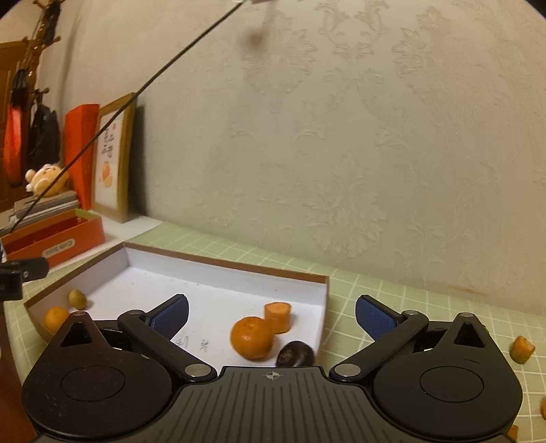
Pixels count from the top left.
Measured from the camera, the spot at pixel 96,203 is 26.7 inches away.
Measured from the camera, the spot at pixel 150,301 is 12.0 inches away.
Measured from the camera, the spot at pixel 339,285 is 14.2 inches away.
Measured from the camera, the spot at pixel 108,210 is 24.7 inches away.
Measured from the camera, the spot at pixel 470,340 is 2.6 inches away.
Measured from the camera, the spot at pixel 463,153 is 10.9 inches away.
